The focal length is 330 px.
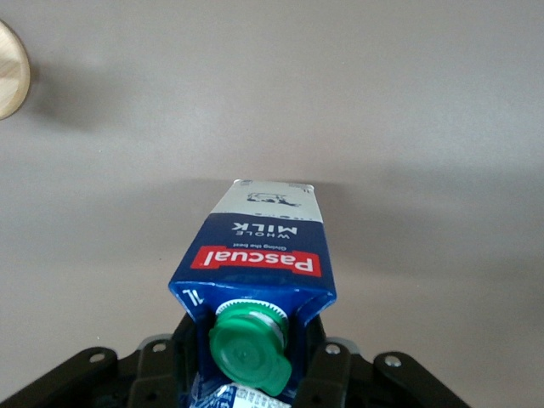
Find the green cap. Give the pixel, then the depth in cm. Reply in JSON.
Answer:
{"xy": [248, 347], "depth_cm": 12.2}

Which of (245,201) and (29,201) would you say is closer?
(245,201)

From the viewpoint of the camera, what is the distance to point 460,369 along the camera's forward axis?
46.4 centimetres

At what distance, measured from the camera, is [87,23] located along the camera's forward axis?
39.3cm

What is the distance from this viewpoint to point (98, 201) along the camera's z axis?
1.412 ft

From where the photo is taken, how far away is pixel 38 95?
0.408 meters

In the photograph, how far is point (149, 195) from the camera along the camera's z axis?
1.404 ft

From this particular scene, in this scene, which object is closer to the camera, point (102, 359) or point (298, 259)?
point (102, 359)

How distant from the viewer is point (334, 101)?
0.404 meters

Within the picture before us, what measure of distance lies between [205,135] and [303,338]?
1.089 feet

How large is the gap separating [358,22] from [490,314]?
42.1cm

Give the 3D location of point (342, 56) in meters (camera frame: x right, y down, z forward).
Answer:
(0.081, -0.182, 0.395)

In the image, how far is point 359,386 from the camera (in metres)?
0.105

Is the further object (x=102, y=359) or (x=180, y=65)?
(x=180, y=65)

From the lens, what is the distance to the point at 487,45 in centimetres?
39.0

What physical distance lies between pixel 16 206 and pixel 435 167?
549mm

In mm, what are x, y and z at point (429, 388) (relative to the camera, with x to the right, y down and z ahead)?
(45, 52, 94)

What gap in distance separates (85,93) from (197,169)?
167mm
